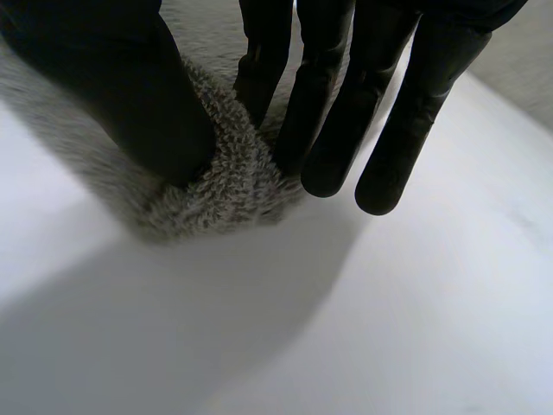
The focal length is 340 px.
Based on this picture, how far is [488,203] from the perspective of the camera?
0.826 ft

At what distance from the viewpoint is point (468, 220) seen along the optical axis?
226 millimetres

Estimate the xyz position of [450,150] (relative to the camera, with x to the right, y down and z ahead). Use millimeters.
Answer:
(152, -47, 290)

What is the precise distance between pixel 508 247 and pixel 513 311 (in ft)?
0.170

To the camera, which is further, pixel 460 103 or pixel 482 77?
pixel 482 77

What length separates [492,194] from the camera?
26.2 cm

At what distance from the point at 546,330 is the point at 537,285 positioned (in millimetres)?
32

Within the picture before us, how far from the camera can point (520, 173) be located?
1.049 feet

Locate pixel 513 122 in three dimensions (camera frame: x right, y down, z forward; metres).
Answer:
(0.329, -0.113, 0.462)

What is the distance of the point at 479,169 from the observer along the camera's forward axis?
0.287m

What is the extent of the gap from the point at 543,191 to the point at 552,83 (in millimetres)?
320

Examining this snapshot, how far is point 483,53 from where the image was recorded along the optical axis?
0.547 m

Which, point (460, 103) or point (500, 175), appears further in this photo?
point (460, 103)

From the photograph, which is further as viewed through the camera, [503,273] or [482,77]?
[482,77]

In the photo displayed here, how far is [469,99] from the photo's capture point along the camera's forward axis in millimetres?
440

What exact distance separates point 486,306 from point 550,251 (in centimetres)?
10.5

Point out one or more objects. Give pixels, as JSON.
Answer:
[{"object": "towel", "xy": [216, 194]}]

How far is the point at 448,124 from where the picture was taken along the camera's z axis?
1.091 ft
